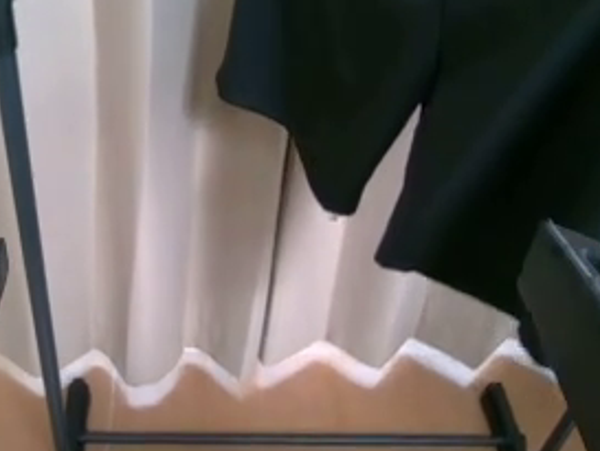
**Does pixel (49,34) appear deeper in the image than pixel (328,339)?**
no

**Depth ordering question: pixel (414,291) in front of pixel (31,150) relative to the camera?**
no

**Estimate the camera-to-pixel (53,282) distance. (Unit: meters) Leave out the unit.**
1.16

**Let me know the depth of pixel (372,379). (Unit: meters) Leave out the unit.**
1.38

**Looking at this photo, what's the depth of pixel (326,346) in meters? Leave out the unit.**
1.38

